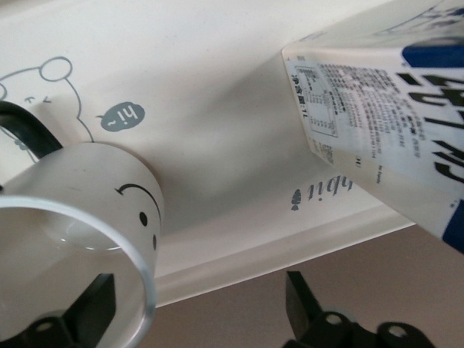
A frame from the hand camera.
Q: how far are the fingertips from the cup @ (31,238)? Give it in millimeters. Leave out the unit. 111
